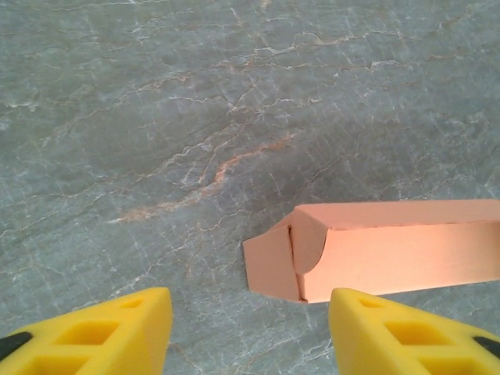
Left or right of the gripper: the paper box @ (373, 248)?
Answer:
right
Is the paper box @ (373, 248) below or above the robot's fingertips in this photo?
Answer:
above
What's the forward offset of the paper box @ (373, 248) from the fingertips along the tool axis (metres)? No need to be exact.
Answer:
0.06
